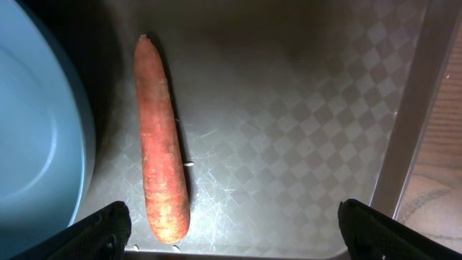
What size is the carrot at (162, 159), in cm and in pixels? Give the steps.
Physical size ≈ 13.2 cm
Endpoints: (148, 39), (172, 243)
Size in pixels = √((172 - 148)² + (243 - 39)²) = 205 px
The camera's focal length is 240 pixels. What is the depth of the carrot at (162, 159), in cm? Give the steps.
Distance = focal length × physical size / size in pixels = 240 × 13.2 / 205 = 15.5 cm
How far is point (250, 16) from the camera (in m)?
0.152
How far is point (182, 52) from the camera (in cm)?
15.4
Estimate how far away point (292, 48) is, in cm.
15.9
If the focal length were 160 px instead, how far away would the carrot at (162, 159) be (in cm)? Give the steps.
Distance = focal length × physical size / size in pixels = 160 × 13.2 / 205 = 10.3 cm
